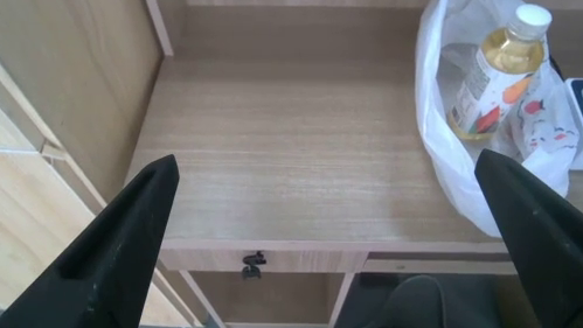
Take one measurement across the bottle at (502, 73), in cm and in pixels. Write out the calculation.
Physical size ≈ 6.9 cm
Edges: (475, 58), (527, 87)
Apparent size = √((527 - 475)² + (87 - 58)²) = 60 px
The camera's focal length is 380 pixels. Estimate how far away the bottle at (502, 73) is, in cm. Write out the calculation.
Distance from the camera = focal length · physical size / apparent size = 380 · 6.9 / 60 = 43.7 cm
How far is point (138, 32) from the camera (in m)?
0.545
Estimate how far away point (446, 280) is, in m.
1.148
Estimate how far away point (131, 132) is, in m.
0.546
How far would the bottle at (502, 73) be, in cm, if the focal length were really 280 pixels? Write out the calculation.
Distance from the camera = focal length · physical size / apparent size = 280 · 6.9 / 60 = 32.2 cm
